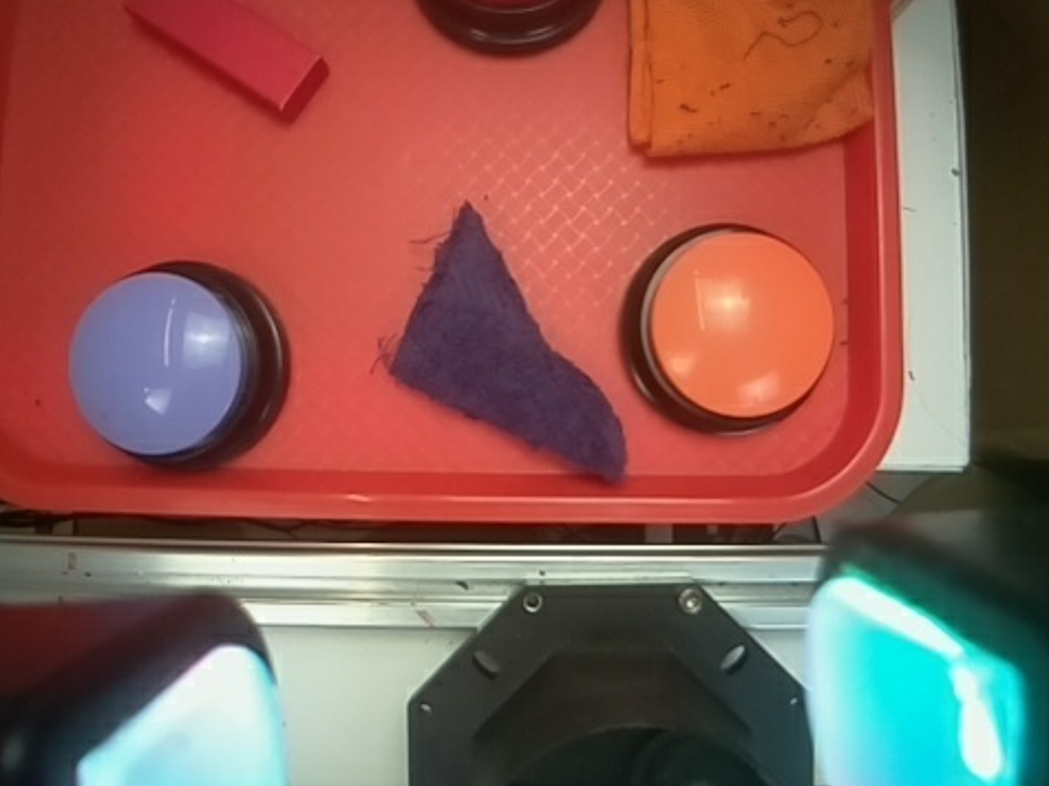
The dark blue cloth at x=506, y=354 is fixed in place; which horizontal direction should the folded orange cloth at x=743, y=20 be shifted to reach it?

Left.

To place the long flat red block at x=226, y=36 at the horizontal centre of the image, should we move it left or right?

Right.

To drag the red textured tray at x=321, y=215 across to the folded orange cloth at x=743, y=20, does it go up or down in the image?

Up.

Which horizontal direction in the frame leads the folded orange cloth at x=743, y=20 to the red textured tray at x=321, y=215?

Left.

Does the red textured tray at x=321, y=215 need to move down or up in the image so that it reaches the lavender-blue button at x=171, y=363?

Down.

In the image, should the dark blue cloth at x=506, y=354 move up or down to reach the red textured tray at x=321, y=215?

Up.

